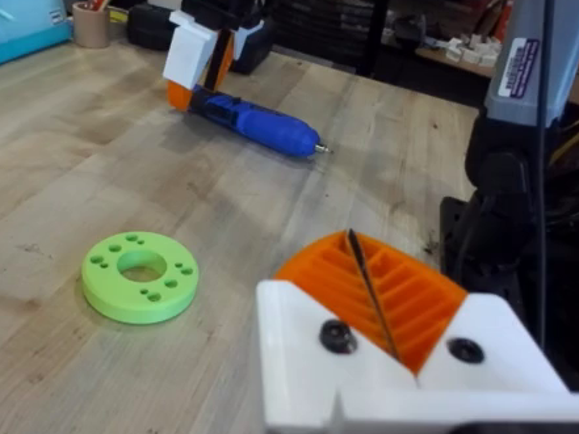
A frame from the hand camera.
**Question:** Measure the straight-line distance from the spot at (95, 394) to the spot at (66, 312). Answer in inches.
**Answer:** 2.8

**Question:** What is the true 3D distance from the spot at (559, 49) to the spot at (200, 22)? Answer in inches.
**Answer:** 12.6

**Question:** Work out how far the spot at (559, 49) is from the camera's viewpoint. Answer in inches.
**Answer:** 14.2

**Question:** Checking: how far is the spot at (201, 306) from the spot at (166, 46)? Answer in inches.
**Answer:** 22.0

